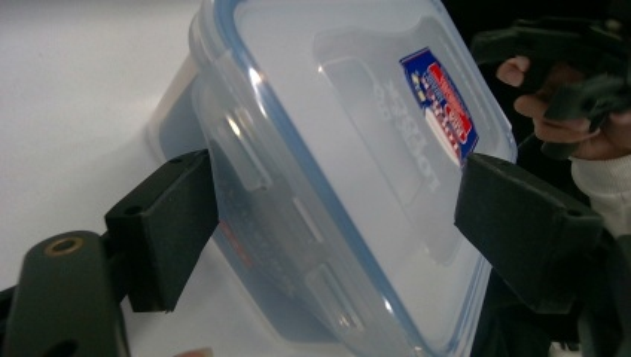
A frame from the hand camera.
1. What's the z-distance of the point at (240, 272) from the camera (millimeters)? No need to be exact. Just the number.
125
2. Camera distance of the point at (218, 314) (millimeters)? No need to be exact. Just the number.
118
3. For the log: distance between the point at (198, 216) and the point at (15, 241) (millimeters)? No need to be exact. Just the number.
54
